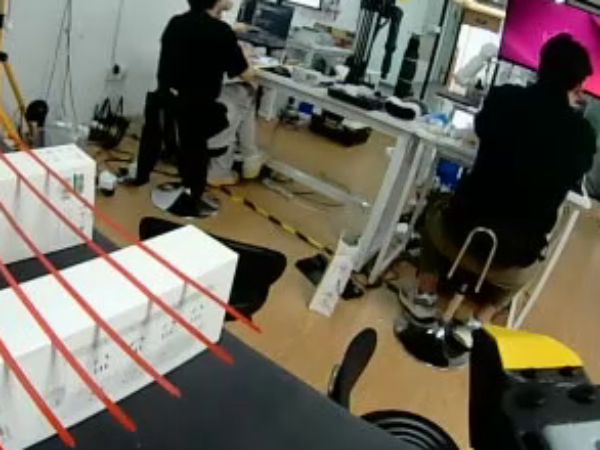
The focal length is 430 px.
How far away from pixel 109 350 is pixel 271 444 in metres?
0.156

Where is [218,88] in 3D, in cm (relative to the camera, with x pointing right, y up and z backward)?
(-35.8, 60.1, -181.9)

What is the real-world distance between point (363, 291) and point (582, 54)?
1333 mm

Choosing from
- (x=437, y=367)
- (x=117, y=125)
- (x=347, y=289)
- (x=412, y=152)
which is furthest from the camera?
(x=117, y=125)

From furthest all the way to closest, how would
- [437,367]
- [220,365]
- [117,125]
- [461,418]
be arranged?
[117,125], [437,367], [461,418], [220,365]

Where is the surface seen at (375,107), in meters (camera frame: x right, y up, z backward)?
(0.338, 0.498, -1.807)

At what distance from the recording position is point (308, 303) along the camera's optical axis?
1807 mm

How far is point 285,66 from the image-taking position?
6.584 ft

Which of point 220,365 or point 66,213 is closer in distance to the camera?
point 220,365

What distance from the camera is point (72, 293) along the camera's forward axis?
0.266 meters

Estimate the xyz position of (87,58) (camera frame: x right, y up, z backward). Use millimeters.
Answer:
(-1408, 1086, -2458)

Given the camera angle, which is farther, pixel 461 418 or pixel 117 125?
pixel 117 125

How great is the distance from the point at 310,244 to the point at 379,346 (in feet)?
2.357

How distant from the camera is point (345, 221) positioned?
2.528 meters

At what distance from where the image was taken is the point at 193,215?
2167mm

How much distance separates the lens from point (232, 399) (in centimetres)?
36.3

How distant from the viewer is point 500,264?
1.337m

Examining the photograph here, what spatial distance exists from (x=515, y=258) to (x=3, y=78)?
2.705 metres

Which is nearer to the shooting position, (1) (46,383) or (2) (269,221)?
(1) (46,383)

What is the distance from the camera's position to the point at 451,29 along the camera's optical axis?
17.084 feet

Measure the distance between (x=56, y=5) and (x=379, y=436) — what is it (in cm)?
274.5

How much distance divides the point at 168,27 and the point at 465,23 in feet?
15.896

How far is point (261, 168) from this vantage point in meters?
2.652
